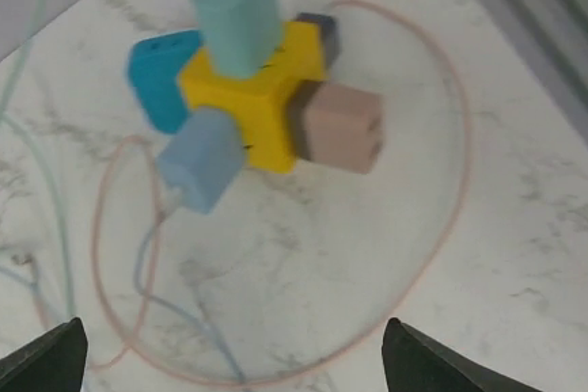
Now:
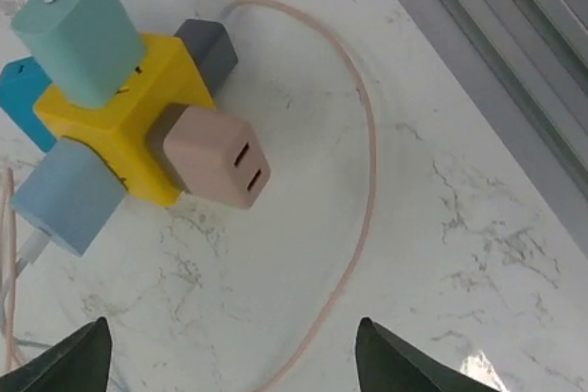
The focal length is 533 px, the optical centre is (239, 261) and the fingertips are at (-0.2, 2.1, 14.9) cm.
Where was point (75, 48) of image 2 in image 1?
[246, 23]
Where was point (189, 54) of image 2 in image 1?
[319, 40]
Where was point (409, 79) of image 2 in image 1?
[491, 74]
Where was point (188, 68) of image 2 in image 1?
[316, 52]
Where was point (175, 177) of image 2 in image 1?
[301, 145]
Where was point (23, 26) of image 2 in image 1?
[199, 1]
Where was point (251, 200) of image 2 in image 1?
[370, 167]
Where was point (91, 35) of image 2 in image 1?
[257, 14]
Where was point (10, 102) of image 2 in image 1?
[141, 75]
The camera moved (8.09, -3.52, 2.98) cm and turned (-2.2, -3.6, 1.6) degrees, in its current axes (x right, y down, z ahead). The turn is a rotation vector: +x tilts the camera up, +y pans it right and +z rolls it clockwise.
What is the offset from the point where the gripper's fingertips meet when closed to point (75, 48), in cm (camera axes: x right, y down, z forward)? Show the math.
In image 1: (246, 23)
Lens distortion: small
With the camera's turn undone = (246, 23) rotated by (2.2, 3.6, -1.6) degrees = (273, -3)
Disparity in x = 273 - 75 = 198 px
Pixels from centre = 273 - 239 = 34 px
Depth = (focal length × move right - pixels from centre × move ahead) / disparity = (533 × 8.09 - 34 × 2.98) / 198 = (4311.97 - 101.32) / 198 = 4210.65 / 198 = 21.3 cm
Right of the camera = (x - centre x) × depth / focal length = (75 - 239) × 21.3 / 533 = -6.6 cm
Down from the camera = (y - centre y) × depth / focal length = (48 - 261) × 21.3 / 533 = -8.5 cm
From the fingertips = (right, down, depth) - fingertips = (-6.6, -8.5, 21.3) - (-0.2, 2.1, 14.9) = (-6.4, -10.6, 6.4) cm
Between the fingers? no
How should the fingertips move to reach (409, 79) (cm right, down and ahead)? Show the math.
In image 1: (491, 74)
Lens distortion: small
With the camera's turn undone = (491, 74) rotated by (2.2, 3.6, -1.6) degrees = (532, 36)
Disparity in x = 532 - 409 = 123 px
Pixels from centre = 532 - 239 = 293 px
Depth = (focal length × move right - pixels from centre × move ahead) / disparity = (533 × 8.09 - 293 × 2.98) / 123 = (4311.97 - 873.14) / 123 = 3438.83 / 123 = 28.0 cm
Right of the camera ≈ 9.0 cm
Down from the camera ≈ -9.7 cm
From the fingertips = (right, down, depth) - fingertips = (9.0, -9.7, 28.0) - (-0.2, 2.1, 14.9) = (9.2, -11.8, 13.1) cm
Between the fingers? no
